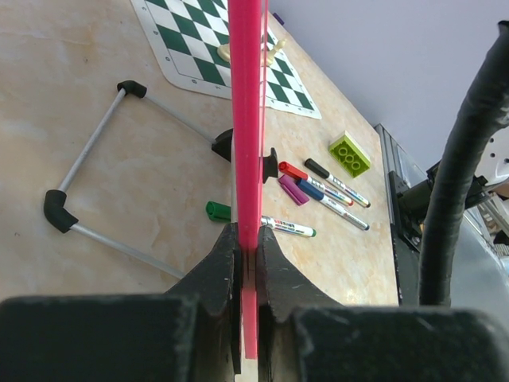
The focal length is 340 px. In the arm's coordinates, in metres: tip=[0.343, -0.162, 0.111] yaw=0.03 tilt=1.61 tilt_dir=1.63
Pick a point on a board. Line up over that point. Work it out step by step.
Board: pixel (184, 25)
Spot straight below the gripper: (146, 311)
Gap right in the picture ≈ -0.032 m (measured parallel to the ground, though from here the point appears right of the landing spot)
Gap up in the picture ≈ 0.356 m
Picture right, in the arm's axes = (cos(yaw), sin(yaw)) = (cos(0.03), sin(0.03)) = (1.000, 0.030)
Picture up, in the arm's axes = (-sin(yaw), cos(yaw)) = (-0.030, 1.000)
Move = gap right × picture right + gap up × picture up = -0.032 × (1.000, 0.030) + 0.356 × (-0.030, 1.000) = (-0.043, 0.355) m
New position = tip + move = (0.343, -0.162) + (-0.043, 0.355) = (0.300, 0.193) m
Length of the move = √((-0.043)² + 0.355²) = 0.358 m
Lined up before the move (within 0.02 m)? 0.358 ≥ 0.02, so no
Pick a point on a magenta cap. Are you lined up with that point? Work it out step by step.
Magenta cap: pixel (295, 192)
Spot straight below the gripper: (146, 311)
Gap right in the picture ≈ 0.144 m
Gap up in the picture ≈ 0.179 m
Picture right, in the arm's axes = (cos(yaw), sin(yaw)) = (cos(0.03), sin(0.03)) = (1.000, 0.030)
Picture up, in the arm's axes = (-sin(yaw), cos(yaw)) = (-0.030, 1.000)
Move = gap right × picture right + gap up × picture up = 0.144 × (1.000, 0.030) + 0.179 × (-0.030, 1.000) = (0.139, 0.183) m
New position = tip + move = (0.343, -0.162) + (0.139, 0.183) = (0.482, 0.021) m
Length of the move = √(0.139² + 0.183²) = 0.230 m
Lined up (within 0.02 m)? 0.230 ≥ 0.02, so no
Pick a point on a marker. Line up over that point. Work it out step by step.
Marker: pixel (308, 163)
Spot straight below the gripper: (146, 311)
Gap right in the picture ≈ 0.178 m
Gap up in the picture ≈ 0.250 m
Picture right, in the arm's axes = (cos(yaw), sin(yaw)) = (cos(0.03), sin(0.03)) = (1.000, 0.030)
Picture up, in the arm's axes = (-sin(yaw), cos(yaw)) = (-0.030, 1.000)
Move = gap right × picture right + gap up × picture up = 0.178 × (1.000, 0.030) + 0.250 × (-0.030, 1.000) = (0.170, 0.255) m
New position = tip + move = (0.343, -0.162) + (0.170, 0.255) = (0.513, 0.093) m
Length of the move = √(0.170² + 0.255²) = 0.306 m
Lined up before the move (within 0.02 m)? 0.306 ≥ 0.02, so no
